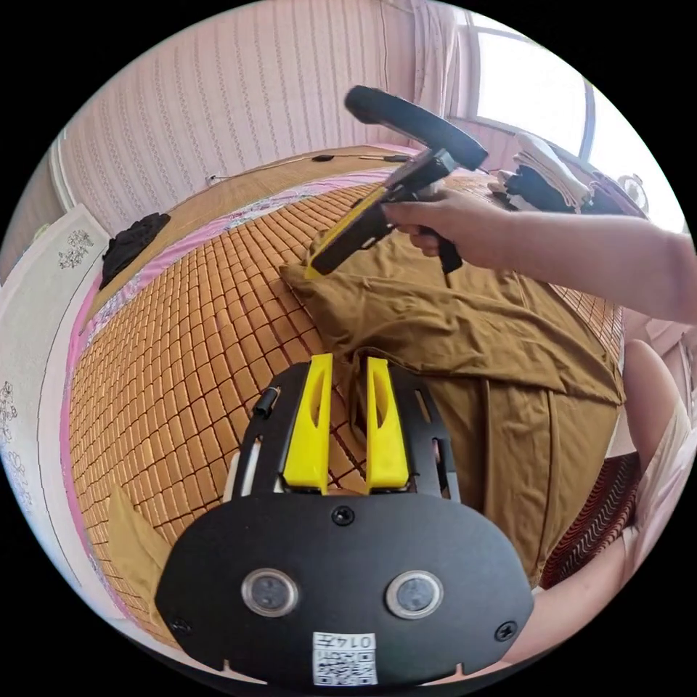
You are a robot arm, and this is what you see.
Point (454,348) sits 22.1 cm from the camera.
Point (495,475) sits 15.3 cm from the camera.
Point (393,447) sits 7.0 cm from the camera.
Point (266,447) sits 6.7 cm from the camera.
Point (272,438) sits 7.1 cm from the camera.
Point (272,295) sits 28.2 cm from the camera.
